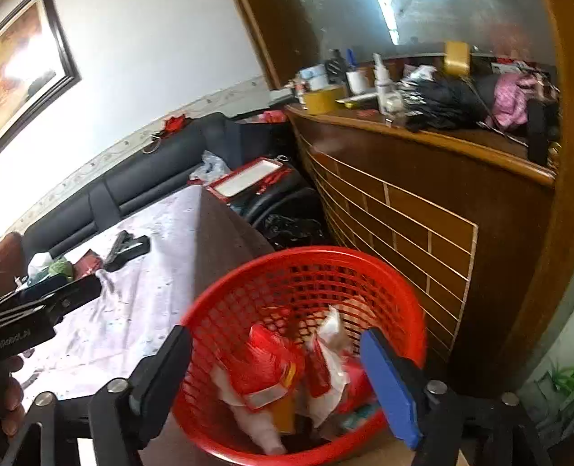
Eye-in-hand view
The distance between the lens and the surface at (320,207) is 110.9 cm.
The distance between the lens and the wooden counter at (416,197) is 41.5 cm.
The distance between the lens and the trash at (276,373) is 22.1 cm.
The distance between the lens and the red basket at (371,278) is 24.0 cm.
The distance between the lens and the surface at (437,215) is 38.5 cm.
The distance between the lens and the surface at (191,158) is 143.6 cm.
